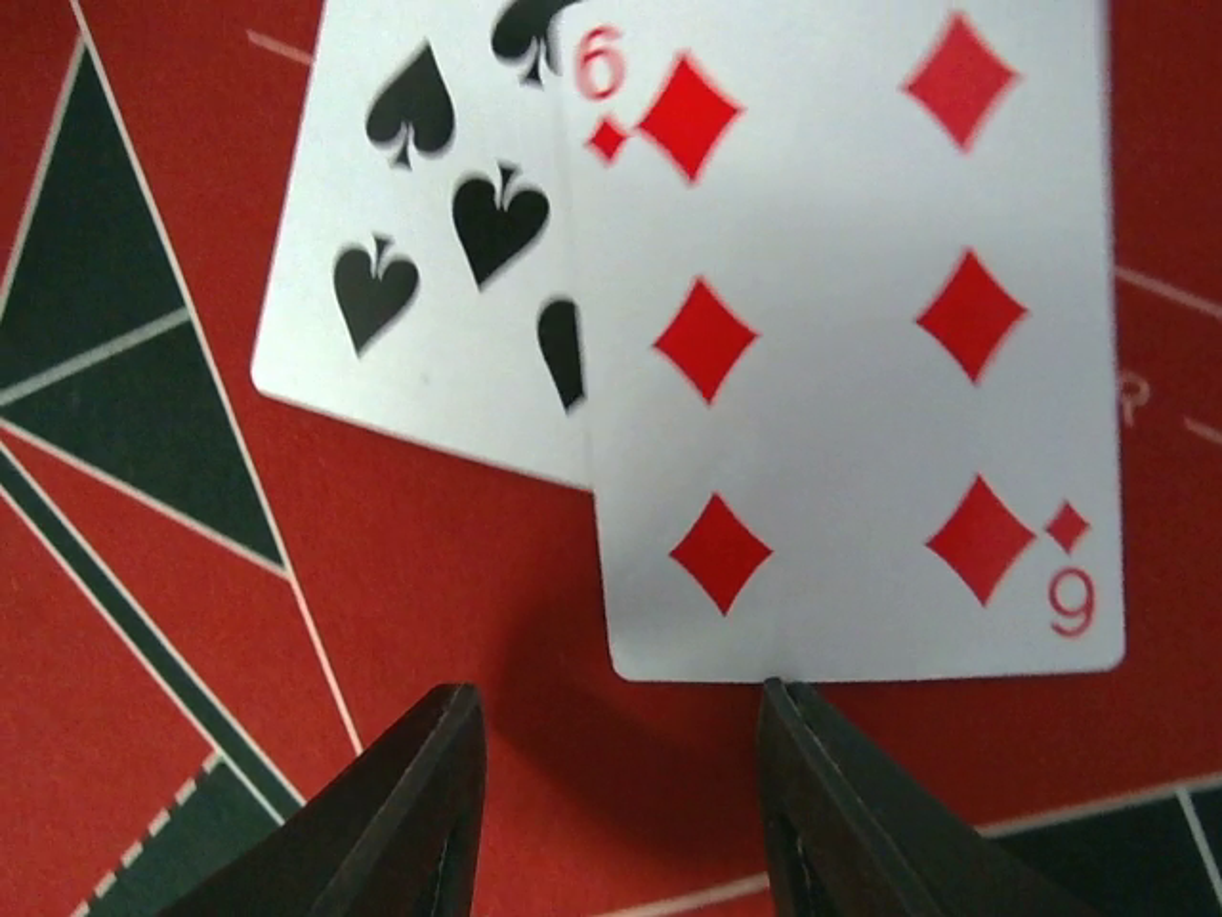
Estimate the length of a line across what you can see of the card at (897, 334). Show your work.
Real size ~ 6.1 cm
Opposite edges: (586, 345), (1111, 328)
Apparent size = sqrt((1111 - 586)**2 + (345 - 328)**2) = 525 px
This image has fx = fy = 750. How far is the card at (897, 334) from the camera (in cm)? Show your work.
Distance = focal length * real size / apparent size = 750 * 6.1 / 525 = 8.7 cm
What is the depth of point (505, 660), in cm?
10.1
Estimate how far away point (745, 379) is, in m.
0.09
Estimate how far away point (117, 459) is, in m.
0.11
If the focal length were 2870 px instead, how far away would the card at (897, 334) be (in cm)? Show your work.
Distance = focal length * real size / apparent size = 2870 * 6.1 / 525 = 33.3 cm
